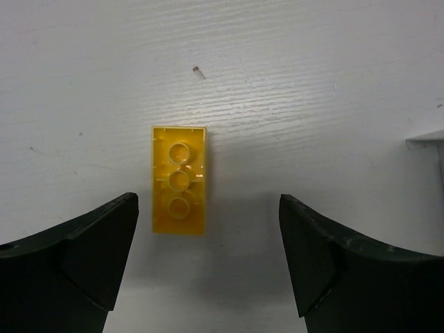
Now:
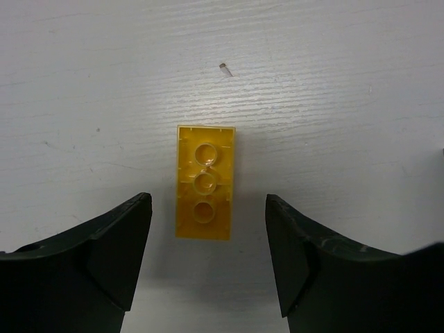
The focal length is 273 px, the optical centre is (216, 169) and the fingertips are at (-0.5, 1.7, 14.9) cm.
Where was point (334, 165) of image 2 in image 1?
[304, 159]
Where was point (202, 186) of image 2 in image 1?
[177, 183]
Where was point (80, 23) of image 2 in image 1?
[60, 34]
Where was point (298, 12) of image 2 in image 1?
[264, 17]
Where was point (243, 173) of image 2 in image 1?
[219, 170]
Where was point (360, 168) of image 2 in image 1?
[329, 161]
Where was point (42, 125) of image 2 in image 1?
[27, 131]
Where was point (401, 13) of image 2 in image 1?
[359, 15]
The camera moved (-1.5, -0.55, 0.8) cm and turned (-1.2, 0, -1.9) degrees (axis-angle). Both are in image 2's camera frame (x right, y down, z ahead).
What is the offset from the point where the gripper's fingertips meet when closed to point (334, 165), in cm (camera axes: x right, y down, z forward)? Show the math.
Match in image 1: (304, 159)
Lens distortion: small
Without the rotation = (304, 159) rotated by (1.2, 0, 1.9) degrees = (304, 156)
Parallax in x = 304 - 334 = -30 px
Pixels from centre = 304 - 216 = 88 px
Depth = (focal length × move right - pixels from centre × move ahead) / parallax = (273 × (-1.5) - 88 × 0.8) / (-30) = (-409.5 - 70.4) / (-30) = -479.9 / (-30) = 16.0 cm
Right of the camera = (x - centre x) × depth / focal length = (334 - 216) × 16.0 / 273 = 6.9 cm
Down from the camera = (y - centre y) × depth / focal length = (165 - 169) × 16.0 / 273 = -0.2 cm
Offset = (right, down, depth) - fingertips = (6.9, -0.2, 16.0) - (-0.5, 1.7, 14.9) = (7.4, -1.9, 1.1) cm
Would the fingertips close on that exact spot? no
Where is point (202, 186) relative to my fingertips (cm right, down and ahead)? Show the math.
Match in image 1: (177, 183)
Lens distortion: small
Without the rotation = (177, 183) rotated by (1.2, 0, 1.9) degrees = (177, 176)
Parallax in x = 177 - 202 = -25 px
Pixels from centre = 177 - 216 = -39 px
Depth = (focal length × move right - pixels from centre × move ahead) / parallax = (273 × (-1.5) - (-39) × 0.8) / (-25) = (-409.5 - (-31.2)) / (-25) = -378.3 / (-25) = 15.1 cm
Right of the camera = (x - centre x) × depth / focal length = (202 - 216) × 15.1 / 273 = -0.8 cm
Down from the camera = (y - centre y) × depth / focal length = (186 - 169) × 15.1 / 273 = 0.9 cm
Offset = (right, down, depth) - fingertips = (-0.8, 0.9, 15.1) - (-0.5, 1.7, 14.9) = (-0.3, -0.8, 0.2) cm
Would the fingertips close on that exact spot? maybe
